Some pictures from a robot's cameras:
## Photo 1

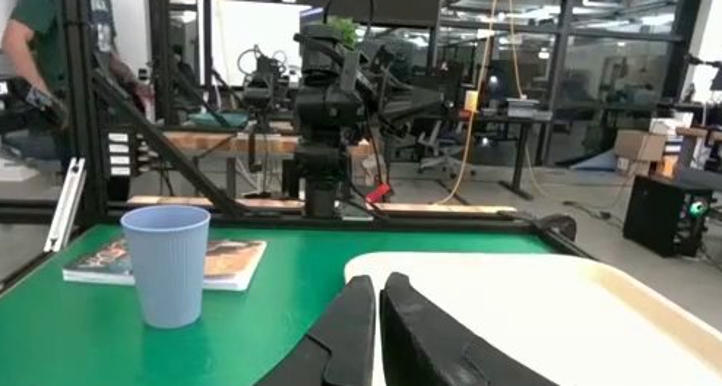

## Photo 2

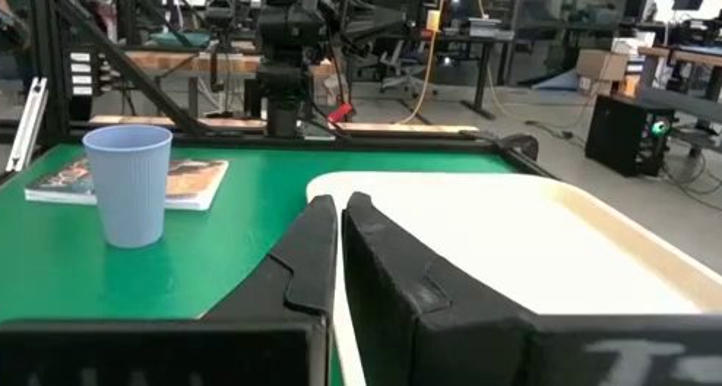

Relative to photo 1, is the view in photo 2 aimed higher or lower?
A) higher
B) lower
B) lower
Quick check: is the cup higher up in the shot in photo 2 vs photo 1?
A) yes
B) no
A) yes
